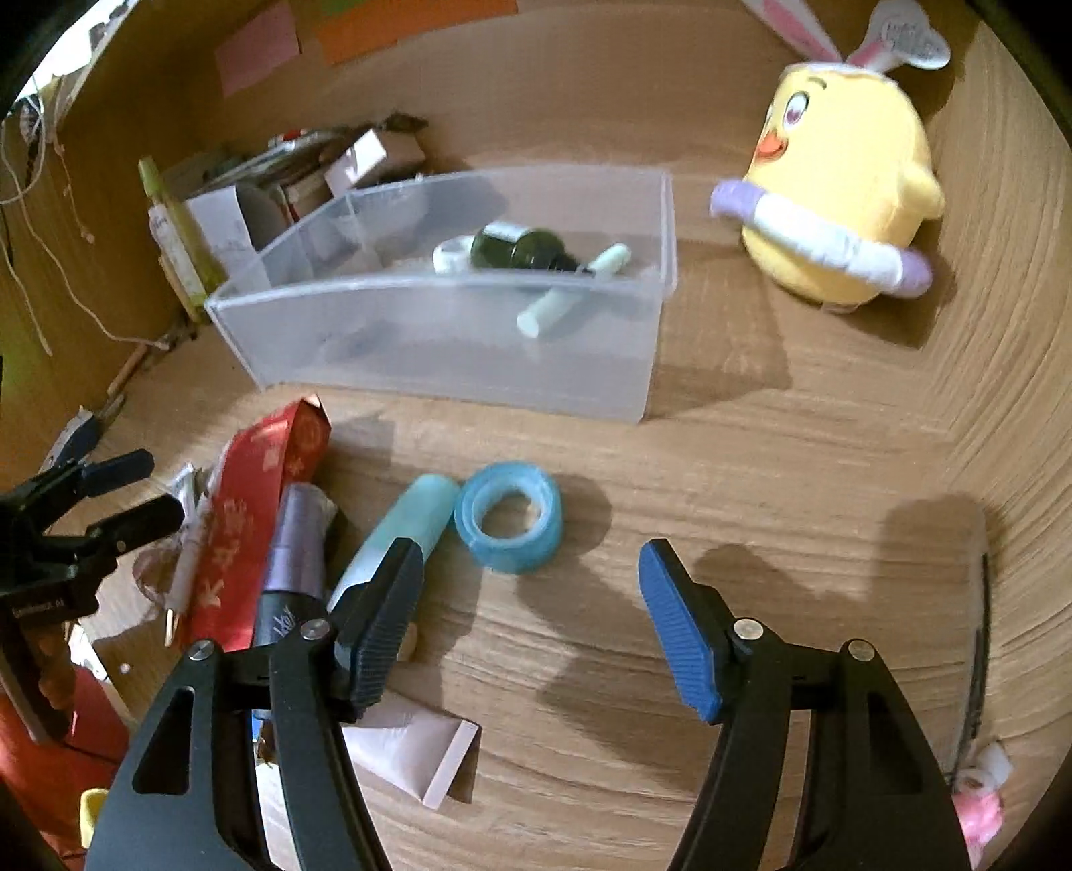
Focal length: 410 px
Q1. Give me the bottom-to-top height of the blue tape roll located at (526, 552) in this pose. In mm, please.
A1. Its top is 18 mm up.

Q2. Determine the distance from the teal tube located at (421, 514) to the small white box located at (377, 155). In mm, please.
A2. roughly 318 mm

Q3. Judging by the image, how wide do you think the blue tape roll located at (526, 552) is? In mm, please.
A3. Maybe 39 mm.

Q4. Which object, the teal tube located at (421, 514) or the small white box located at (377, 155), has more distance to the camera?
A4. Farther: the small white box

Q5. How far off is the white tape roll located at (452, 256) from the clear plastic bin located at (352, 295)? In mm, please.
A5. About 115 mm.

